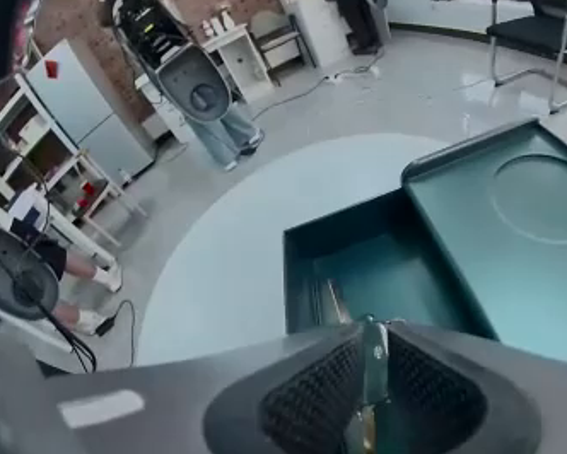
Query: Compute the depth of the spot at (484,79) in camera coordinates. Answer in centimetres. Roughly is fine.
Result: 123 centimetres
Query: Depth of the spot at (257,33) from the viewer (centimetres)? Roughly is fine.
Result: 250 centimetres
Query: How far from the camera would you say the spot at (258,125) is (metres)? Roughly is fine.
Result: 2.27 metres
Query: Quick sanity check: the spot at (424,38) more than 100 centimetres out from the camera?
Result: yes
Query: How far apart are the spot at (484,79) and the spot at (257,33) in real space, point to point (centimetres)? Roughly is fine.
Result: 242 centimetres
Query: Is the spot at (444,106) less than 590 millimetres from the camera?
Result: no
